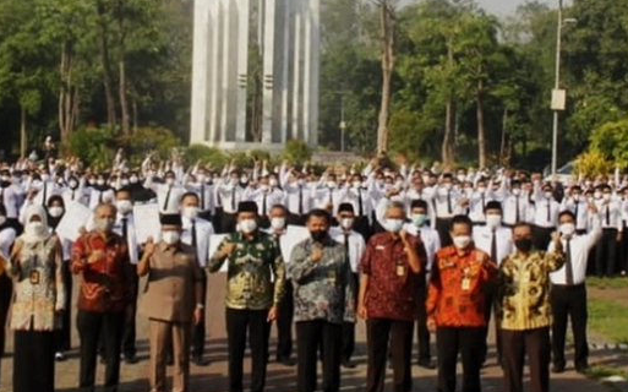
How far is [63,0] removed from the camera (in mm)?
56583

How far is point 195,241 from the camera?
14.1m

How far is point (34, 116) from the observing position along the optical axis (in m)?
59.9

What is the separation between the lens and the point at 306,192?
87.2 feet

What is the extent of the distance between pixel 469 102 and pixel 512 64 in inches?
114

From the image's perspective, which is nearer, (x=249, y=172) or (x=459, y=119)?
(x=249, y=172)

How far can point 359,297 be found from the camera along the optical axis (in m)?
12.8

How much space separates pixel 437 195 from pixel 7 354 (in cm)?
1221

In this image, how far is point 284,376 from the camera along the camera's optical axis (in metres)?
14.1

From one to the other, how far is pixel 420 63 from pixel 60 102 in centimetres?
1596

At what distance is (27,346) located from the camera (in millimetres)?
12217

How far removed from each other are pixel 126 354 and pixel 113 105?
163 ft

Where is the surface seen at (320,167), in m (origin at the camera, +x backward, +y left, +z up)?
(-47.98, -0.20, 0.96)

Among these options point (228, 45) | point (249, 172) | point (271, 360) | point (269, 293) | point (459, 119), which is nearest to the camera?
point (269, 293)

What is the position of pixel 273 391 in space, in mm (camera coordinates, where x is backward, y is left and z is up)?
(-13294, 374, -1809)

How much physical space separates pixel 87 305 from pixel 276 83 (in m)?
45.5

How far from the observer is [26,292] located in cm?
1232

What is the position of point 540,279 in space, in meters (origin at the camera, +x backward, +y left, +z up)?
(-12.26, -1.93, -0.72)

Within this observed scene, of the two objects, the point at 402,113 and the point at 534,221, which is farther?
the point at 402,113

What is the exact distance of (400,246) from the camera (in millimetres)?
12223

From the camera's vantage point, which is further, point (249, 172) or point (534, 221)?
point (249, 172)

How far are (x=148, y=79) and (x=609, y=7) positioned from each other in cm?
2306

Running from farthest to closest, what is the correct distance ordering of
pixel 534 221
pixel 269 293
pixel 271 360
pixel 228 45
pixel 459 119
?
pixel 459 119
pixel 228 45
pixel 534 221
pixel 271 360
pixel 269 293
